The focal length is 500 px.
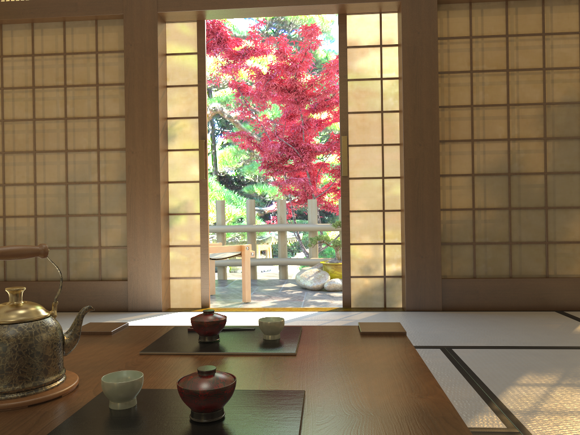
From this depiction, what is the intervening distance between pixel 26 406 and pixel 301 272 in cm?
484

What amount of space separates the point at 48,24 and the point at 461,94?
3.18 m

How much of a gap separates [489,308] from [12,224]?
365 cm

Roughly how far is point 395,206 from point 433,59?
1.09 metres

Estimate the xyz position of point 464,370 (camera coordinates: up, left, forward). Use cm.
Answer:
(-67, -76, 220)

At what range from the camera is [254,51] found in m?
7.05

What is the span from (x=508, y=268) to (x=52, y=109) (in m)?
3.64

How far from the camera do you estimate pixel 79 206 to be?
3.87 metres

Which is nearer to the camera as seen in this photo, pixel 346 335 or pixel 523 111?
pixel 346 335

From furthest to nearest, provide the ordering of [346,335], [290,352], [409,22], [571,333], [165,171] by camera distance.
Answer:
[165,171] → [409,22] → [571,333] → [346,335] → [290,352]

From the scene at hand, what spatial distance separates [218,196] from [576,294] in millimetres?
7256

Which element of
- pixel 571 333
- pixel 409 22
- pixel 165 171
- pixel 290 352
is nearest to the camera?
pixel 290 352

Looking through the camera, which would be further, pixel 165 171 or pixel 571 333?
pixel 165 171

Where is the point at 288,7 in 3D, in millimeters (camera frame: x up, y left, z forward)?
(1539, 10, 3683)

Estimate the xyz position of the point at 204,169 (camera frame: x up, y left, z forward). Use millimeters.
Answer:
(372, 655, 3861)

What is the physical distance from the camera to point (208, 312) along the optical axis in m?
1.37

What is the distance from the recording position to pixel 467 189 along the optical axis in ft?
12.0

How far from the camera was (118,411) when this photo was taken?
2.89 ft

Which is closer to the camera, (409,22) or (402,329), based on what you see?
(402,329)

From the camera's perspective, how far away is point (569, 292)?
3.56 metres

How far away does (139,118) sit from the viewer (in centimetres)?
374

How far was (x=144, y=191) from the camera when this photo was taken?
3.74 metres

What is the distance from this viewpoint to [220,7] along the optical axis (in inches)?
146
